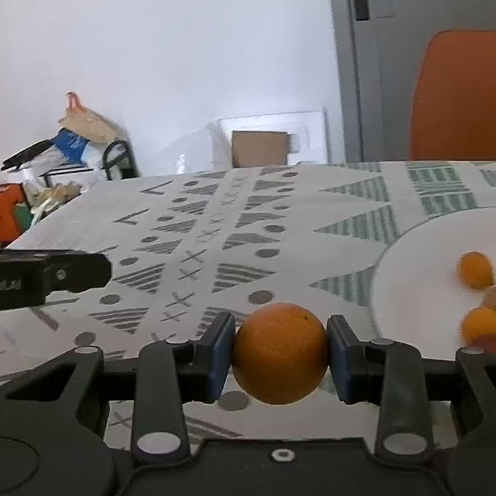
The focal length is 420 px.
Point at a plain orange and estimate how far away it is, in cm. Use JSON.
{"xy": [279, 352], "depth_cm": 11.5}
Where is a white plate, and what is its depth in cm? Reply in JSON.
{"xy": [412, 282], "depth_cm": 25.2}
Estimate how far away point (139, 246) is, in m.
0.388
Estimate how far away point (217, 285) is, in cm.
32.0
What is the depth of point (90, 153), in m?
1.718
